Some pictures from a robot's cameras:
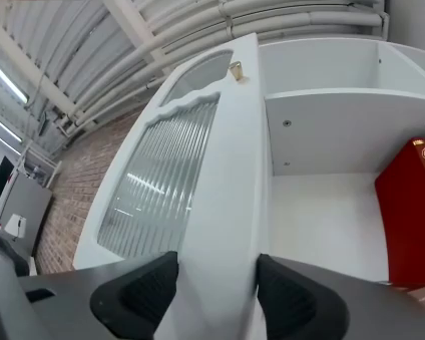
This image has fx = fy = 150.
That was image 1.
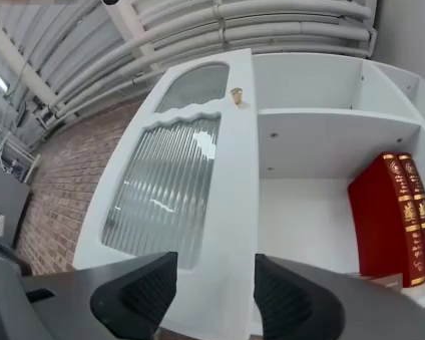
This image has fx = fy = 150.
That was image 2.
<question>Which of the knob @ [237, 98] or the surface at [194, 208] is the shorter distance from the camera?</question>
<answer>surface at [194, 208]</answer>
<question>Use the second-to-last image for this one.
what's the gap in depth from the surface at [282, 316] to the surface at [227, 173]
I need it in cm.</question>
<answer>6.5</answer>
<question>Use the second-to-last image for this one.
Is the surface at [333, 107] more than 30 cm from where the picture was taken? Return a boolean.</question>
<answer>false</answer>
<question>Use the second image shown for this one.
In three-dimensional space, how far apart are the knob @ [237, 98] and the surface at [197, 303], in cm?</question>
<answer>29.5</answer>
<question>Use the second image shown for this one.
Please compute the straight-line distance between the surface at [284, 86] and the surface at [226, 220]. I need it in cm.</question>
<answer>53.7</answer>
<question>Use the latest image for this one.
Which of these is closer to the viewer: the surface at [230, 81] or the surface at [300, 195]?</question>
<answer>surface at [230, 81]</answer>
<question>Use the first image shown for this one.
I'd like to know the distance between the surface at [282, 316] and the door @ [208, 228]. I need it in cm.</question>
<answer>6.9</answer>
